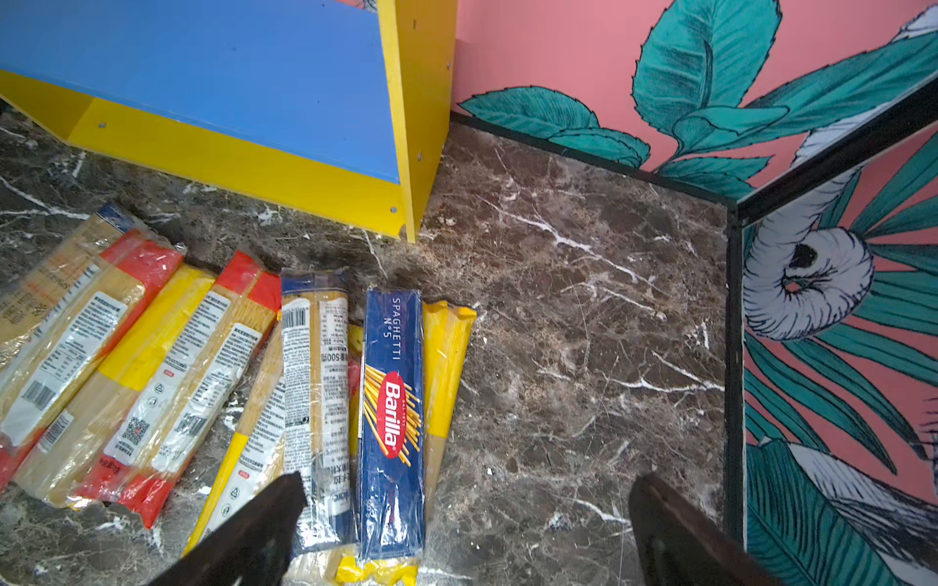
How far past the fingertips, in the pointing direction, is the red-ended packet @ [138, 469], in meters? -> 0.173
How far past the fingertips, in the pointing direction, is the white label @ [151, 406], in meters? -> 0.214
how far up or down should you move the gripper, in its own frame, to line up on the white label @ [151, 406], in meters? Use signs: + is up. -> -0.173
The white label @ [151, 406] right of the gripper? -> no
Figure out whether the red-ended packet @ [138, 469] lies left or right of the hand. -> left
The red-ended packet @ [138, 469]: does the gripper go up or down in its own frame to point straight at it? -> down
